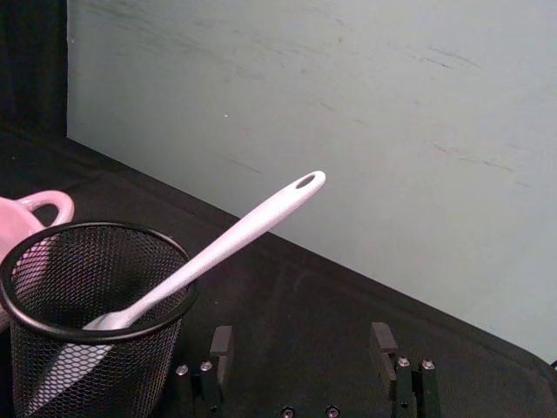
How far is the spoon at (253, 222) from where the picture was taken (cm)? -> roughly 17.5 cm
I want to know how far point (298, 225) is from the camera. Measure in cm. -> roughly 78.4 cm
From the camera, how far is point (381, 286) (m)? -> roughly 0.411 m
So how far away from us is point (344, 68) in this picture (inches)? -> roughly 25.1 in
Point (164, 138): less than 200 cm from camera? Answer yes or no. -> yes
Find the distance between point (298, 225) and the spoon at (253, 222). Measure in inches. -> roughly 24.1 in
